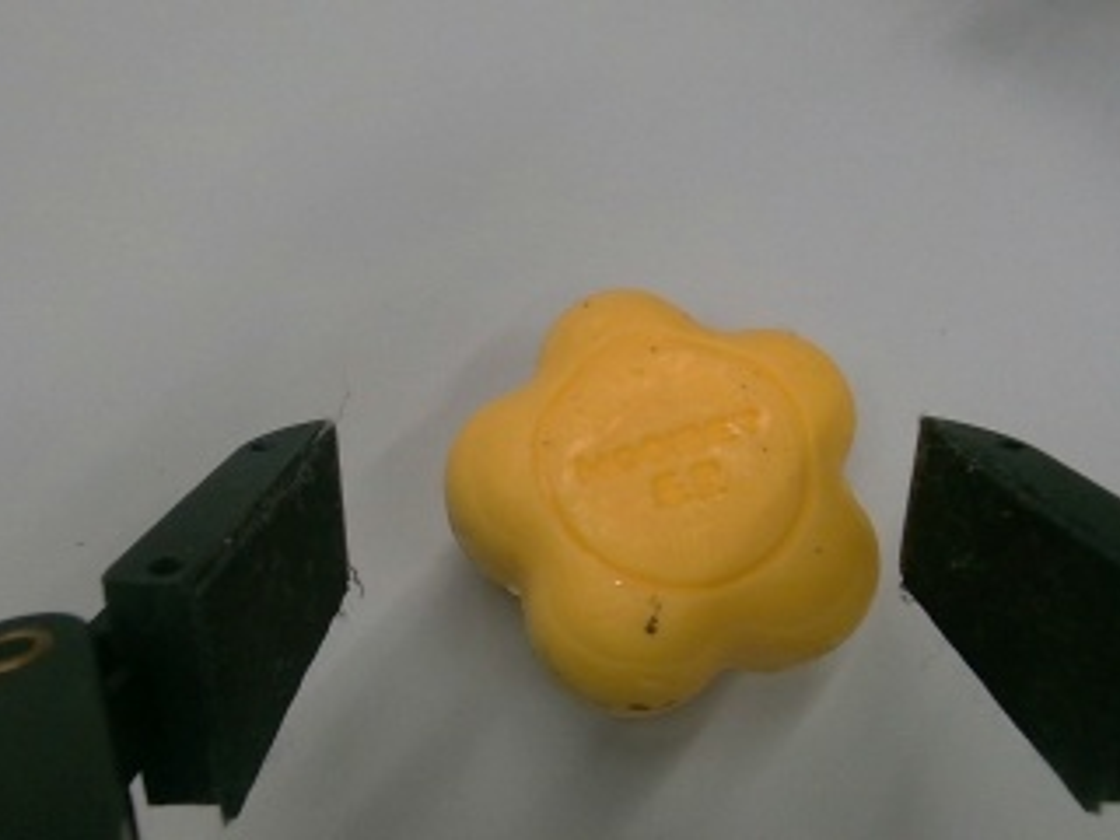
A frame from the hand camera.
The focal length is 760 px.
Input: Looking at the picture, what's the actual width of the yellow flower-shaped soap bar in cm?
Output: 6 centimetres
